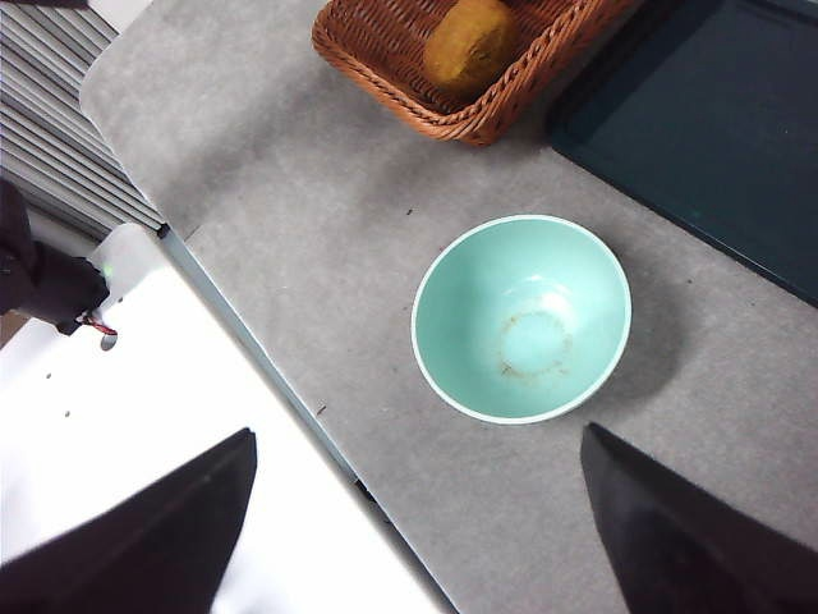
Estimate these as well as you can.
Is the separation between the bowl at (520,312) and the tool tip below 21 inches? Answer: Yep
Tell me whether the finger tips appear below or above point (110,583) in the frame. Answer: Above
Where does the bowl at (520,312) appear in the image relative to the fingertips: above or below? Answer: Above
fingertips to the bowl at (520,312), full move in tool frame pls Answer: 2.6 inches right, then 2.6 inches down, then 9.4 inches forward
